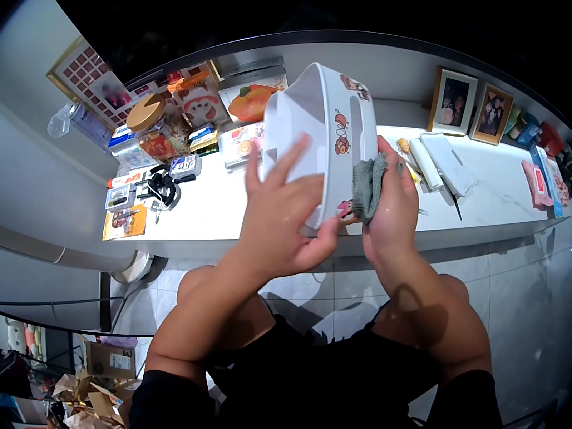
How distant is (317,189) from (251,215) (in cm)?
8.4

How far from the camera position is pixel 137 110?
398mm

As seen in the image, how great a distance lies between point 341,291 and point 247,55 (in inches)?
31.83

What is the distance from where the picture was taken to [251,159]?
25.6 centimetres

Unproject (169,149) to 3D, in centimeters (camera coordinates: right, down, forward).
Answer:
(-29.5, -16.8, 48.5)

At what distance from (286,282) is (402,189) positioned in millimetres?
655

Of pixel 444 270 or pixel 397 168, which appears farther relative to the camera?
pixel 444 270

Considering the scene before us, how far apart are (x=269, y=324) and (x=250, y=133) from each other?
0.440m

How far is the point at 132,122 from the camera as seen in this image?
39.3 centimetres

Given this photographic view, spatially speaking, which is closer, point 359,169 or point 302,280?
point 359,169

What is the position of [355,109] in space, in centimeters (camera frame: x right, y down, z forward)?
(8.6, -13.0, 24.0)

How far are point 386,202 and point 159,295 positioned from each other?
3.198 ft

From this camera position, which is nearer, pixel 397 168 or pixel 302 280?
pixel 397 168

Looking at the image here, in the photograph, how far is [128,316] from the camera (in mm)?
776

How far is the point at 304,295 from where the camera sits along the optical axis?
0.772 m

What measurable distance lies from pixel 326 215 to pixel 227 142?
366mm

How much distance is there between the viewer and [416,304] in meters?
0.223

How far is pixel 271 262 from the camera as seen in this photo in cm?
22.7

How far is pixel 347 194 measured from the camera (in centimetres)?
24.2

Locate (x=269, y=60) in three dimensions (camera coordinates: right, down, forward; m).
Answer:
(-0.035, -0.366, 0.426)

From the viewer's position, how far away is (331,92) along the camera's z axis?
0.696ft
